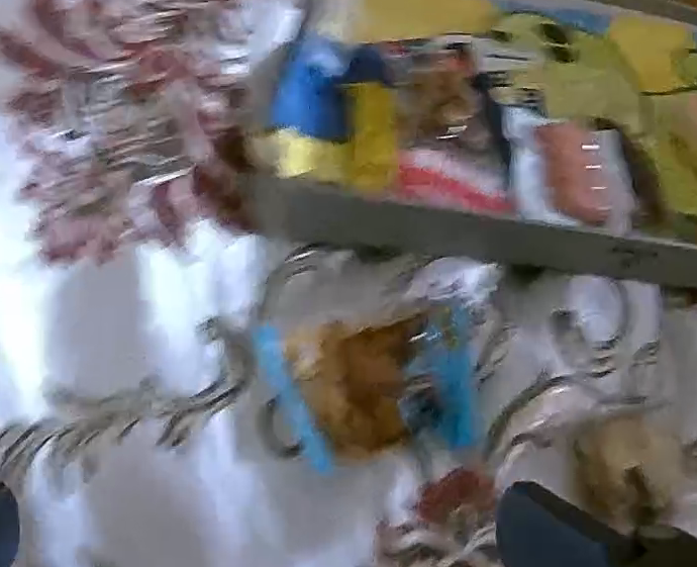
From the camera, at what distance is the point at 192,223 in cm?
34.3

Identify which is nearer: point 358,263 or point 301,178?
point 301,178

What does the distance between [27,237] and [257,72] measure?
0.157 m

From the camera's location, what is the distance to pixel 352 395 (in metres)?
0.308

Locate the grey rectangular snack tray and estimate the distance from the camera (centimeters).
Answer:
[575,252], 34.5 centimeters

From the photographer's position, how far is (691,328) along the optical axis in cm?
35.5

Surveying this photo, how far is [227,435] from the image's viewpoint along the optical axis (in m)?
0.291

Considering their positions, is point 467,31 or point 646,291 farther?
point 467,31

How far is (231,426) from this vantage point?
11.60 inches

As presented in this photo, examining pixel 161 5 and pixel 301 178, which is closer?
pixel 301 178

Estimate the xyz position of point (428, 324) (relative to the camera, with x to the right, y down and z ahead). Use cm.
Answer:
(3.5, 1.8, 32.6)

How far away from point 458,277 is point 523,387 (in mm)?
64

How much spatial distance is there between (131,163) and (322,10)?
0.594ft

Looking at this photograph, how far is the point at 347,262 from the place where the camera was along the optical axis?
1.210 feet

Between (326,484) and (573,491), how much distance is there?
107 mm

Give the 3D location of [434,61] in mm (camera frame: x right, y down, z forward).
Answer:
(50, -124, 405)

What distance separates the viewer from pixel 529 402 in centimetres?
31.6

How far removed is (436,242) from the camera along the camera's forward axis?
1.156 feet
